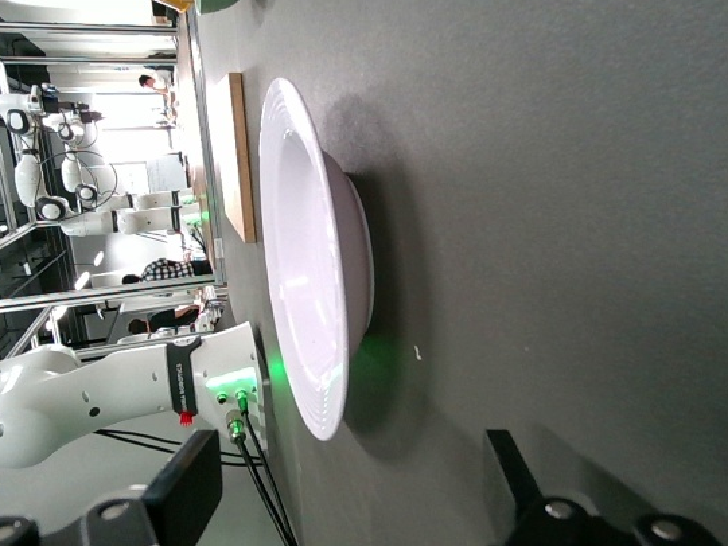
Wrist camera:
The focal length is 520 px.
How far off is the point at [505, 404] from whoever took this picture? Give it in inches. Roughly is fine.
The camera is 7 inches from the point at [505, 404].
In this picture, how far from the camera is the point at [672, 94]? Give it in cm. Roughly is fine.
11 centimeters, roughly.
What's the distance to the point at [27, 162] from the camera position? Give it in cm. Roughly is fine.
Estimated at 244 centimeters.
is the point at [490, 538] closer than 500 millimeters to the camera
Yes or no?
yes
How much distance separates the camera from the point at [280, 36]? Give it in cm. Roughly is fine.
44 centimeters, roughly.
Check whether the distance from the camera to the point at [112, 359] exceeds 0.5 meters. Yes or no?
yes
